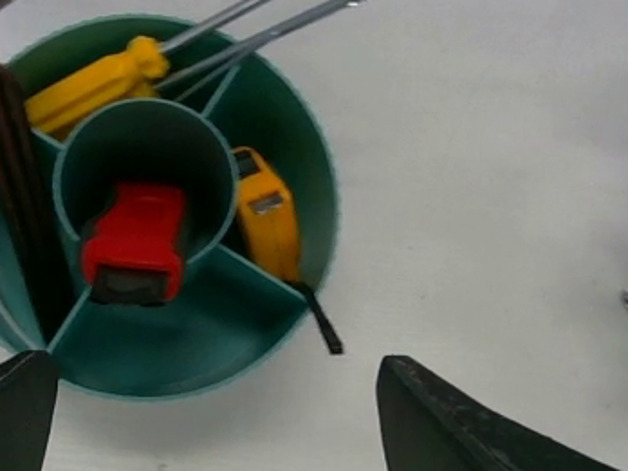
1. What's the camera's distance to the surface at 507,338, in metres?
About 0.384 metres.
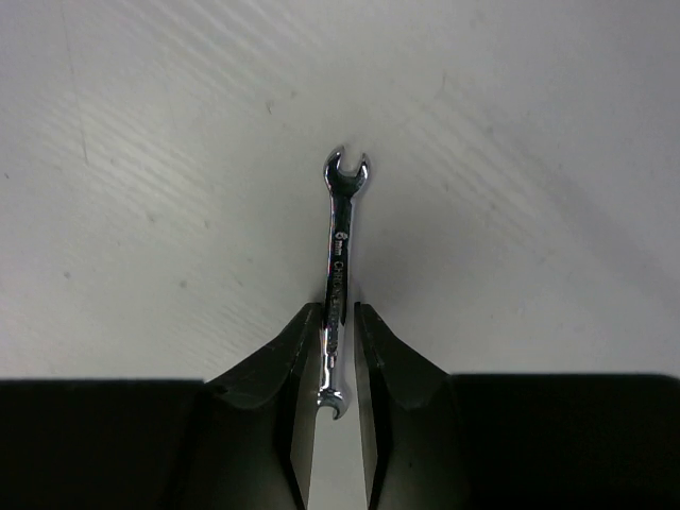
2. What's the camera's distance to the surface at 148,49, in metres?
About 0.112 metres.
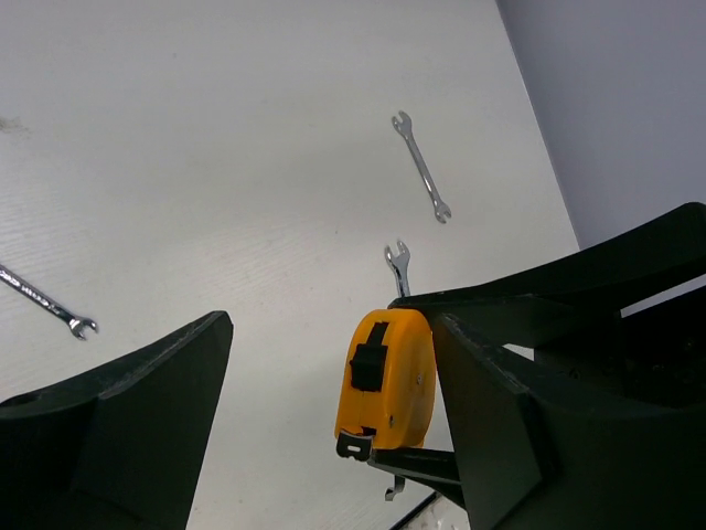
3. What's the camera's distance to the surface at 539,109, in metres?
About 0.673 metres.
